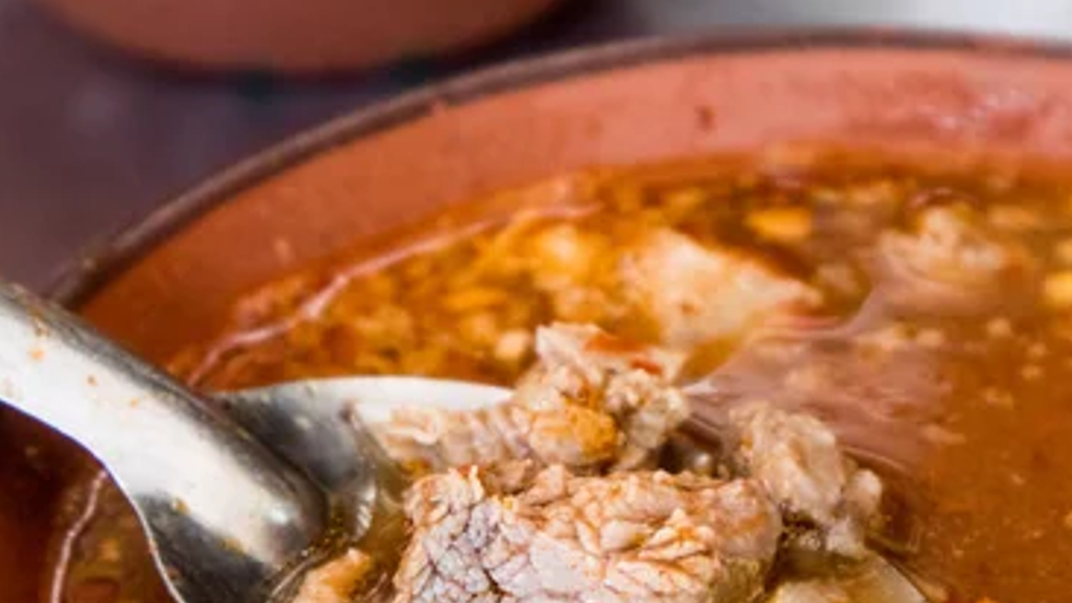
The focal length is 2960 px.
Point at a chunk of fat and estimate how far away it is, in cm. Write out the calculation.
Location: (704, 291)
Opposite edges: (622, 273), (815, 305)
Apparent size = √((815 − 622)² + (305 − 273)²) = 196 px
Physical size ≈ 2.0 cm
Distance = focal length × physical size ÷ apparent size = 2960 × 2.0 ÷ 196 = 30.2 cm
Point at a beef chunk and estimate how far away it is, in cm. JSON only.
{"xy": [572, 581], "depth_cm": 26.1}
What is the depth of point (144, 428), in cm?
26.8
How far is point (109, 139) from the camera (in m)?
0.382
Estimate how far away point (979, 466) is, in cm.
28.1
